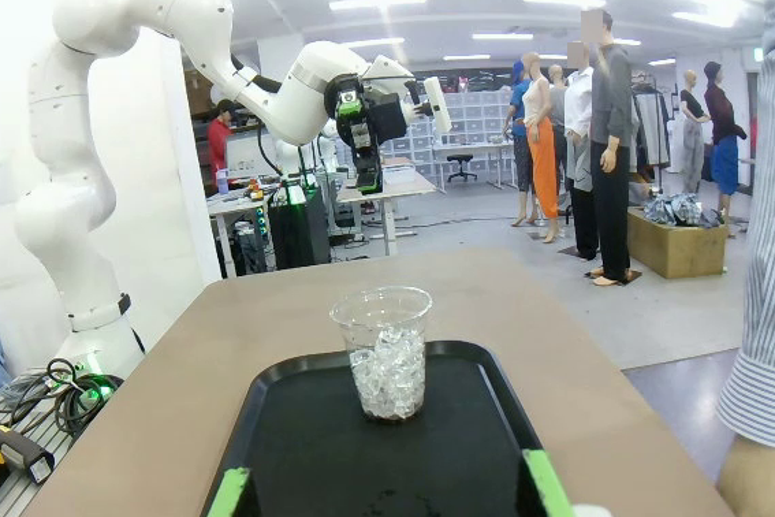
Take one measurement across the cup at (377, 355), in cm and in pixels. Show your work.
True size ≈ 11.5 cm
Edges: (372, 417), (383, 288)
Size in the image = √((383 − 372)² + (417 − 288)²) = 129 px
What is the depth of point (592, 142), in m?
2.799
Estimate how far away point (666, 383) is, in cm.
190.4
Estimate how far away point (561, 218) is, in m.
4.251
